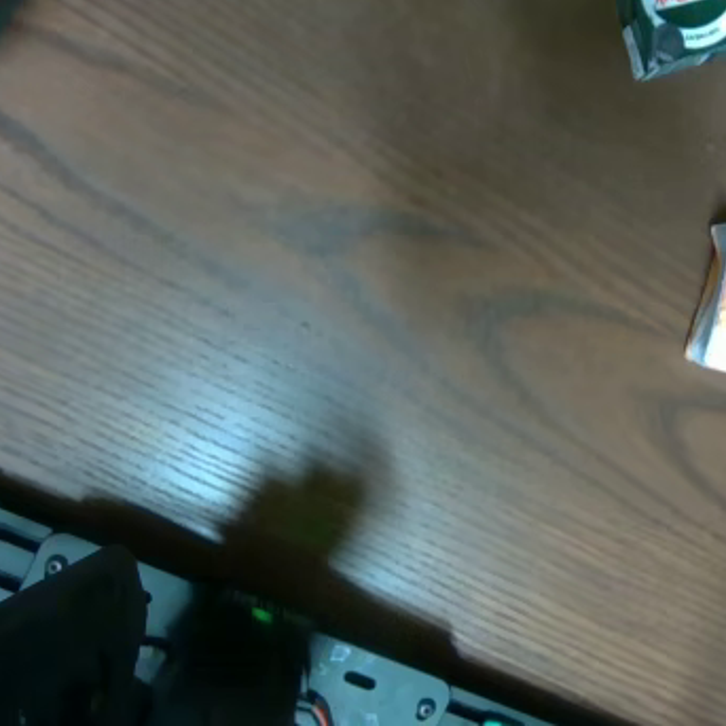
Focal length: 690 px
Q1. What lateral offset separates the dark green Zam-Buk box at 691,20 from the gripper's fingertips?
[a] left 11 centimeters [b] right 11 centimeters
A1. b

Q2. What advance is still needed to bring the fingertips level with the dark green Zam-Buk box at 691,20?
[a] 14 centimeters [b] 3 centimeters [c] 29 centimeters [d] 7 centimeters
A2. c

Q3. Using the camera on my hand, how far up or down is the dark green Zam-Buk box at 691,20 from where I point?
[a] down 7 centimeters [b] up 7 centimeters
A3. b

